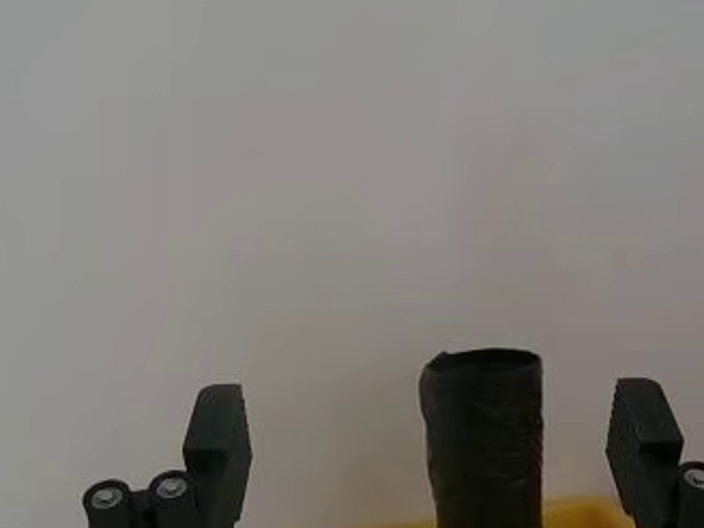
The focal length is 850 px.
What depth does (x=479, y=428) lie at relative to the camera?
0.333 m

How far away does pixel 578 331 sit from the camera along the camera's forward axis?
0.420 m

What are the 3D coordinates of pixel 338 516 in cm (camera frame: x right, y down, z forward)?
(-0.7, 12.6, 41.2)

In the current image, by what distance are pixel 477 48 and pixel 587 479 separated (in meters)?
0.224

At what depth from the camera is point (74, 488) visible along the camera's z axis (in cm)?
38.6

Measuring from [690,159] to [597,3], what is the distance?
9.3 centimetres

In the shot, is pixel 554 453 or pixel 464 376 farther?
pixel 554 453

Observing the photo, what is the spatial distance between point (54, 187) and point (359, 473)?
19.0 centimetres

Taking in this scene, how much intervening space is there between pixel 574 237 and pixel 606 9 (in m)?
0.109

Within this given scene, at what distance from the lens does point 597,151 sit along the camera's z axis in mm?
416

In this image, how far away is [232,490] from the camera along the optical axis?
6.39 inches

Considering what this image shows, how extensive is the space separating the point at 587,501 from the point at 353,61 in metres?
0.249

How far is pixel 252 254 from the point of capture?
377 millimetres

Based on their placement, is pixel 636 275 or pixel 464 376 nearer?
pixel 464 376

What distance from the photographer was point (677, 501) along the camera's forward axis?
0.479 ft

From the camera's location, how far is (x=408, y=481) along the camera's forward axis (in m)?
0.413

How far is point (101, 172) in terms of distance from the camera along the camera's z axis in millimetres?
360

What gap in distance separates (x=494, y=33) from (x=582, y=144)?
0.226 ft

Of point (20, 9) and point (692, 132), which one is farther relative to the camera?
point (692, 132)

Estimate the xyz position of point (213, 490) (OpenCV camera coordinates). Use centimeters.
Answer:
(-2.6, 4.2, 15.6)

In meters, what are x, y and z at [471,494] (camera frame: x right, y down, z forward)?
(0.048, 0.093, 0.332)
